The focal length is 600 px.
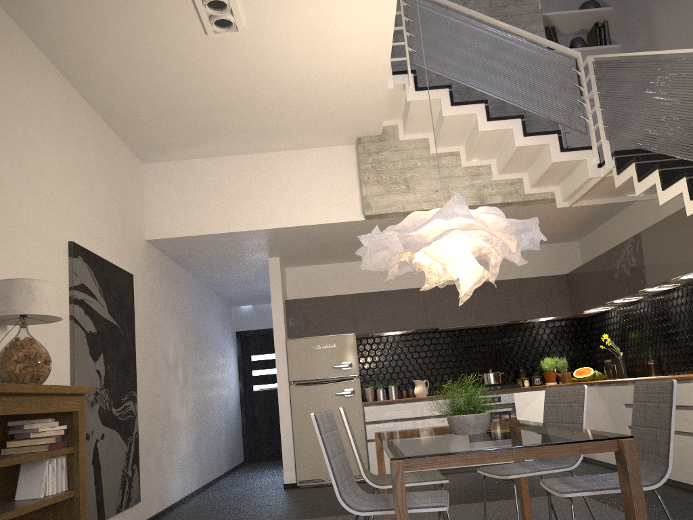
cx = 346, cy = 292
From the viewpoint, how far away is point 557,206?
590 cm

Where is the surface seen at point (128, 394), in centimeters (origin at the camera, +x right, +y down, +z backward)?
(-188, 87, -517)

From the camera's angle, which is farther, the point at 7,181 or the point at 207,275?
the point at 207,275

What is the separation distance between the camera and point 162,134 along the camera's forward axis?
5616mm

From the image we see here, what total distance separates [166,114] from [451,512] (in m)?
4.11

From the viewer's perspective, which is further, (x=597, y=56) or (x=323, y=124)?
(x=323, y=124)

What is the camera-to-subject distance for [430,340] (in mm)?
7760

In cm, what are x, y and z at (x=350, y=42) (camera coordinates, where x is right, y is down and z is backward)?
(3, -185, -443)

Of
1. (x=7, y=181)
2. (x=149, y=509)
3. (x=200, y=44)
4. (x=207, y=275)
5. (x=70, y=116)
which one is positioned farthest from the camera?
(x=207, y=275)

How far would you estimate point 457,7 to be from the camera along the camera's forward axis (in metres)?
5.31

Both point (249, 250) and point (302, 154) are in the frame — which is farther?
point (249, 250)

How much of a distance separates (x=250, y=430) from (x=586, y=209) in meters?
6.67

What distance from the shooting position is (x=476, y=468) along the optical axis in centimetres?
694

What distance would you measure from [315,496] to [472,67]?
4389 millimetres

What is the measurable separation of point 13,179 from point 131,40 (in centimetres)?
130

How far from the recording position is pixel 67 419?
340 centimetres

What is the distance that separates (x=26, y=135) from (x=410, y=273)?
5.05 meters

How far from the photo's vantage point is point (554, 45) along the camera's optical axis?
523 centimetres

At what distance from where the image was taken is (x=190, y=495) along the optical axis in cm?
680

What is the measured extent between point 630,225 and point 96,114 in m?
5.47

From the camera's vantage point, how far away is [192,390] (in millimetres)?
7374

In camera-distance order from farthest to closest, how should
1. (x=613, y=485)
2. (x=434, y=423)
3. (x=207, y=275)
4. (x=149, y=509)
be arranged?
(x=207, y=275) > (x=434, y=423) > (x=149, y=509) > (x=613, y=485)

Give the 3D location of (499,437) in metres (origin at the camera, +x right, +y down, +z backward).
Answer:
(0.74, 0.70, -2.91)
